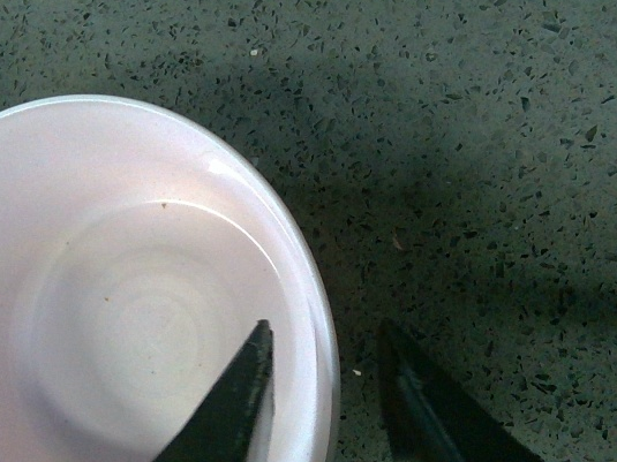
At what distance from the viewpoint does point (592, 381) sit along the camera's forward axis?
0.114 m

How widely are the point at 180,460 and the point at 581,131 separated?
0.121m

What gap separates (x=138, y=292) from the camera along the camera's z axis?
0.133 m

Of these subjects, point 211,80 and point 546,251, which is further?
point 211,80

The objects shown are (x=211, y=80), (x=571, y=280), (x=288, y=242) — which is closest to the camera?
(x=288, y=242)

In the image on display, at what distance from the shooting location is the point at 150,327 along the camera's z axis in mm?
131

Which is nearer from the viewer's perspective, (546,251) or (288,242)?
(288,242)

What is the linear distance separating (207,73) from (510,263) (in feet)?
0.340

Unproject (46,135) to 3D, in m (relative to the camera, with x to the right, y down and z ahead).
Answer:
(-0.060, -0.022, 0.102)

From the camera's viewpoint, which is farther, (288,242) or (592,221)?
(592,221)

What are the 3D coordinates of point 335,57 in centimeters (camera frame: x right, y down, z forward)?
(0.8, -5.1, 13.5)

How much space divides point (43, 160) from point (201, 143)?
0.049 metres

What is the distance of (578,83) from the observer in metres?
0.123

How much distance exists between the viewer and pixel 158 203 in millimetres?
133

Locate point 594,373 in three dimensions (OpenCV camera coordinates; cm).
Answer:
(7.0, 3.5, 11.4)

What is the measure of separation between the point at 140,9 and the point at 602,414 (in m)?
0.177

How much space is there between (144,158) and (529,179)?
0.326 ft

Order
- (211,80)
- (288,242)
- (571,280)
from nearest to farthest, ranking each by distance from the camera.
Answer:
(288,242), (571,280), (211,80)

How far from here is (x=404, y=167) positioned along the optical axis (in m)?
0.128

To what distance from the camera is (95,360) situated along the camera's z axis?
13.3 centimetres

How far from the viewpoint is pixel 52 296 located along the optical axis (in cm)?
13.6

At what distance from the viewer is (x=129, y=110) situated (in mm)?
92

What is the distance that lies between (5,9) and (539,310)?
20.0 cm
